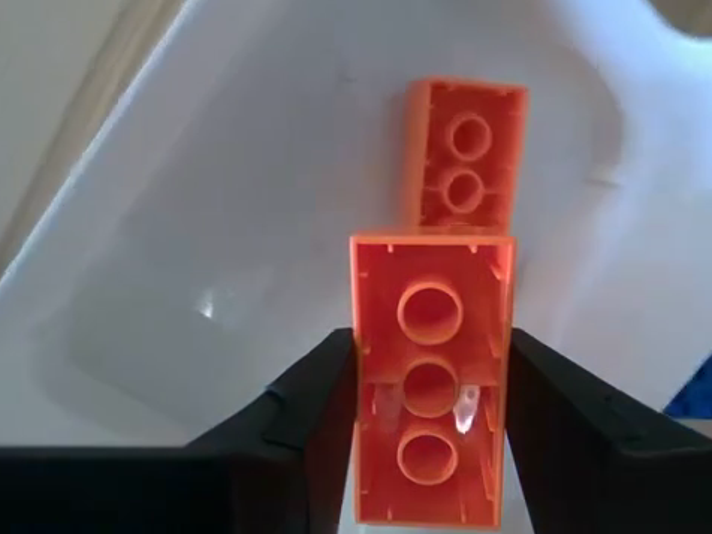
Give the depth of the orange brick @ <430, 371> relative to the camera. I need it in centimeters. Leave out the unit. 9.9
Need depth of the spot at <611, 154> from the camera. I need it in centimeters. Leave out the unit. 16.8
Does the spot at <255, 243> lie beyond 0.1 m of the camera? Yes
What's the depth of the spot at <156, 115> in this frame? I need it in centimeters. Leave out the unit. 14.7
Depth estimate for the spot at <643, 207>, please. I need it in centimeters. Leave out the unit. 16.0
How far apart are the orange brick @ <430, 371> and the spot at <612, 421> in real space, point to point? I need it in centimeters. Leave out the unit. 4.0
